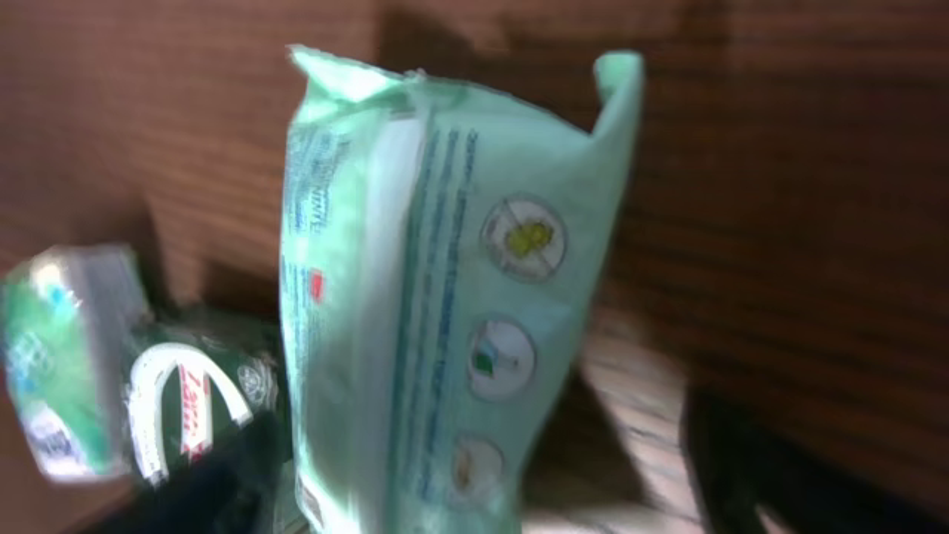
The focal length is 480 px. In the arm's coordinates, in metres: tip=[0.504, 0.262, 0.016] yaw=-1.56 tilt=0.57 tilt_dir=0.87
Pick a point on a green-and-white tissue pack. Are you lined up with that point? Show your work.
Green-and-white tissue pack: pixel (452, 193)
Going straight down, the gripper lands at: (469, 441)
Gap right in the image ≈ 0.006 m, ignoring height (the point only appears left of the landing spot because of the viewpoint)
Gap up in the image ≈ 0.047 m
Image right, in the arm's axes = (cos(yaw), sin(yaw)) = (cos(-1.56), sin(-1.56)) = (0.011, -1.000)
Image up, in the arm's axes = (-sin(yaw), cos(yaw)) = (1.000, 0.011)
Move = gap right × image right + gap up × image up = 0.006 × (0.011, -1.000) + 0.047 × (1.000, 0.011) = (0.047, -0.005) m
New position = tip + move = (0.504, 0.262) + (0.047, -0.005) = (0.551, 0.257) m
Length of the move = √(0.047² + (-0.005)²) = 0.047 m
Lined up (within 0.02 m)? 0.047 ≥ 0.02, so no
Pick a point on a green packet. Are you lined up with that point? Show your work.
Green packet: pixel (74, 295)
Going straight down, the gripper lands at: (469, 441)
Gap right in the image ≈ -0.140 m
Gap up in the image ≈ 0.021 m
Image right, in the arm's axes = (cos(yaw), sin(yaw)) = (cos(-1.56), sin(-1.56)) = (0.011, -1.000)
Image up, in the arm's axes = (-sin(yaw), cos(yaw)) = (1.000, 0.011)
Move = gap right × image right + gap up × image up = -0.140 × (0.011, -1.000) + 0.021 × (1.000, 0.011) = (0.019, 0.140) m
New position = tip + move = (0.504, 0.262) + (0.019, 0.140) = (0.523, 0.402) m
Length of the move = √(0.019² + 0.140²) = 0.141 m
Lined up (within 0.02 m)? 0.141 ≥ 0.02, so no
